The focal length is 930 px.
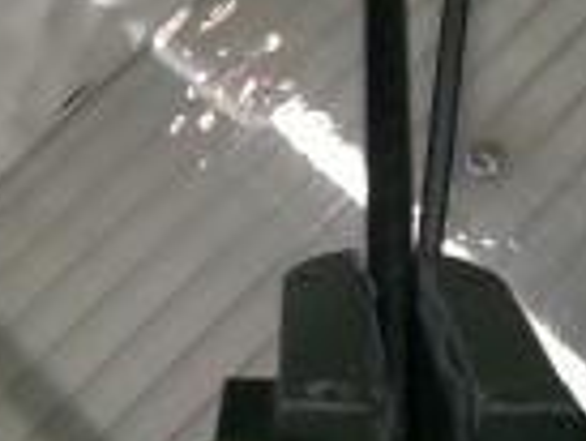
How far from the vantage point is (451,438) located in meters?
0.078

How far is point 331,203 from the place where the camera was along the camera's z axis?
0.629 feet

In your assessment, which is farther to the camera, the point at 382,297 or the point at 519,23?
the point at 519,23

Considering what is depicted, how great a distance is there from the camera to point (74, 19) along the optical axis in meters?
0.189

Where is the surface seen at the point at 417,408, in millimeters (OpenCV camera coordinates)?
(12, 18, 89)

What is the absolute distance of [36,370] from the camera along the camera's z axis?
18.6cm

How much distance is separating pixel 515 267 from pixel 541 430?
115 millimetres

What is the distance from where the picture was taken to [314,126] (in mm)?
199

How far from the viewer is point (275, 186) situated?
0.638ft

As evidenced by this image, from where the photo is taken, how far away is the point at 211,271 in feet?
0.620

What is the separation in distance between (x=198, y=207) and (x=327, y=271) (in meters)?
0.100

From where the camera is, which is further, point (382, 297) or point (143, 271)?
point (143, 271)

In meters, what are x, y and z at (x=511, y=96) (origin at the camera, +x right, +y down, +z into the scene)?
(0.046, -0.026, 0.198)

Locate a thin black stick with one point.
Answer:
(378, 2)

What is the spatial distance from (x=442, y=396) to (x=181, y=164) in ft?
0.411

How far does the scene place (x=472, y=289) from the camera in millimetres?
93

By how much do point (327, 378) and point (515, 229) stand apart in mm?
118
